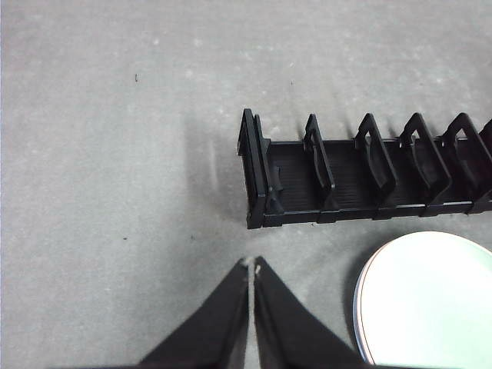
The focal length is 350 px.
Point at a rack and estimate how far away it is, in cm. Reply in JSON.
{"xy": [313, 178], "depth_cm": 45.1}
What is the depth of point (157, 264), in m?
0.376
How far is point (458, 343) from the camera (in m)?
0.375
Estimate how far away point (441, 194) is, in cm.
41.8
